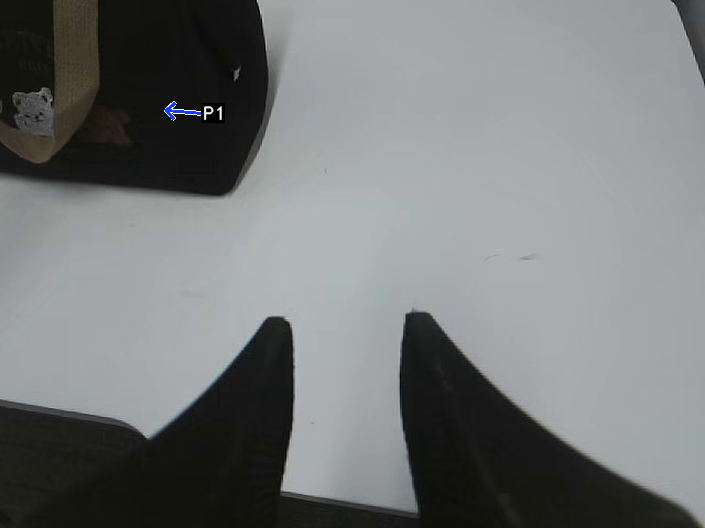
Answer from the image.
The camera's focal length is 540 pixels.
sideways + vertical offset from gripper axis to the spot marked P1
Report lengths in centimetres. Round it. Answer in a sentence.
Move the gripper 12 cm left and 0 cm up.
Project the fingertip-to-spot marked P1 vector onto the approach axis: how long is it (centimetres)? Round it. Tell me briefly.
Close to 29 cm.
